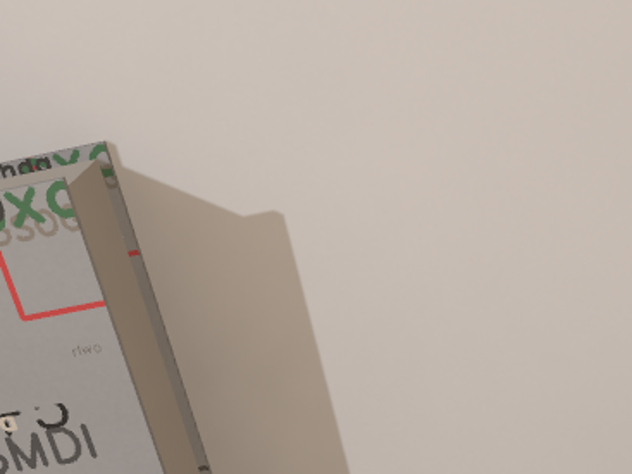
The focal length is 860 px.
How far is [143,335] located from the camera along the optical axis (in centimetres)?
12.2

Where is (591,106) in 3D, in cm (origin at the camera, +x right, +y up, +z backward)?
(3.6, 1.7, -11.3)

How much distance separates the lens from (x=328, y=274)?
4.85 inches

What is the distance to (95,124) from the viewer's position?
117 millimetres

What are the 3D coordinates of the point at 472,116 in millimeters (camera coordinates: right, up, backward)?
(21, 16, -114)

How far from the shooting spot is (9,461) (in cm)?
11.6

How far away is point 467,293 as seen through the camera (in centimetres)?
12.3

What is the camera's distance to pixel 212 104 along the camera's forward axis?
115mm

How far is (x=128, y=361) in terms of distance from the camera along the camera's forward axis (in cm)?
11.5

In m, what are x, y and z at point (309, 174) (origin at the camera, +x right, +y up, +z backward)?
(-0.001, 0.008, -0.118)

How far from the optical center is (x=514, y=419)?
130mm

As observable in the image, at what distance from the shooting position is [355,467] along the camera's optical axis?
135 millimetres
